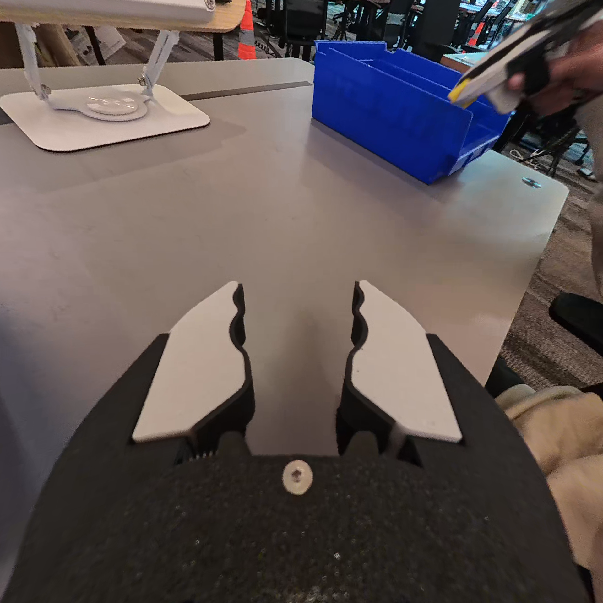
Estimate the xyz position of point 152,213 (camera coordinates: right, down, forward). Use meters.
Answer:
(-0.154, -0.091, 0.262)

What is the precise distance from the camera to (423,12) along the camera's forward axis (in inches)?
62.15

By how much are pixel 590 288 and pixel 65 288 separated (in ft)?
7.888

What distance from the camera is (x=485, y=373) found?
0.724 feet

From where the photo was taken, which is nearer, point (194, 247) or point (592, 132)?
point (194, 247)

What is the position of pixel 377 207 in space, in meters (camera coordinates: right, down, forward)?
(0.103, -0.127, 0.342)

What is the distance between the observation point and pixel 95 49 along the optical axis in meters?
1.188

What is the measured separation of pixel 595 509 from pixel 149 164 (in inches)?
22.48

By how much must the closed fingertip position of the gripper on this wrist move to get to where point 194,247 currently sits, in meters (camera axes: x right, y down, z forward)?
(-0.102, -0.043, 0.103)

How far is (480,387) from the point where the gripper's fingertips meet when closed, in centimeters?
9.5

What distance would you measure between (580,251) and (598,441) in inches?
90.57

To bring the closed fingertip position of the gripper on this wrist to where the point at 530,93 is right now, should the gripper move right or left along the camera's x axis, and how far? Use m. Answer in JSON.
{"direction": "right", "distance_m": 0.280}

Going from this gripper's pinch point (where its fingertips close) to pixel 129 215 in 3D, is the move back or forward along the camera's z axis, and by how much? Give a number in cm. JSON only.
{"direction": "forward", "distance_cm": 11.3}

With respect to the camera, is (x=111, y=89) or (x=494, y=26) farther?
(x=494, y=26)

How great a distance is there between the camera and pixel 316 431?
170 mm

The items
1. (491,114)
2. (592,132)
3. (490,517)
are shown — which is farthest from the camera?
(491,114)

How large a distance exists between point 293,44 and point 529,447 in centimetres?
325.7

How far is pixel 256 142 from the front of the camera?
39.0 centimetres

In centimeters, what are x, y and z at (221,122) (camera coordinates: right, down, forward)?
(-12.9, -28.8, 40.7)

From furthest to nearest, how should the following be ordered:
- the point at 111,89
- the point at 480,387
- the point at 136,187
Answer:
the point at 111,89 > the point at 136,187 > the point at 480,387

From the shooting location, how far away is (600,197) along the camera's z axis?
1.048 feet

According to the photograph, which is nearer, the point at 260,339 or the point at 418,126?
the point at 260,339

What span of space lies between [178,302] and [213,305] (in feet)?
0.398

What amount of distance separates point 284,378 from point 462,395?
134mm

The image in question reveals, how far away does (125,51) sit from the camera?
2508mm

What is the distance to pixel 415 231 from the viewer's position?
0.325 metres

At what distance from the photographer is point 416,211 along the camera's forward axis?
35.3 cm
